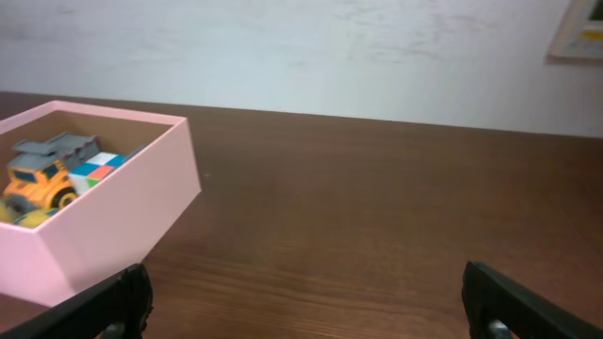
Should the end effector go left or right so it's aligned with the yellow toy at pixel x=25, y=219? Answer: Left
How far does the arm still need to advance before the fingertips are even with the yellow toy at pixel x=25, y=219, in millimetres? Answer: 138mm
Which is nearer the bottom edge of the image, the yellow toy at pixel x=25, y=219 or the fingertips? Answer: The fingertips
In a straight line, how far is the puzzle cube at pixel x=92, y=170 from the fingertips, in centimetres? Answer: 34.2cm
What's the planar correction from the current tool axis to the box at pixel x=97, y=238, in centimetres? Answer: Left by 16.2cm, then down by 8.1cm
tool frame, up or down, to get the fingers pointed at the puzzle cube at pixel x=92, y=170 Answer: Down
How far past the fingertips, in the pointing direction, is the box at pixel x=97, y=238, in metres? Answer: 0.125m
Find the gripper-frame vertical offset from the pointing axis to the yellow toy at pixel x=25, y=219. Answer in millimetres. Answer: Down by 73mm
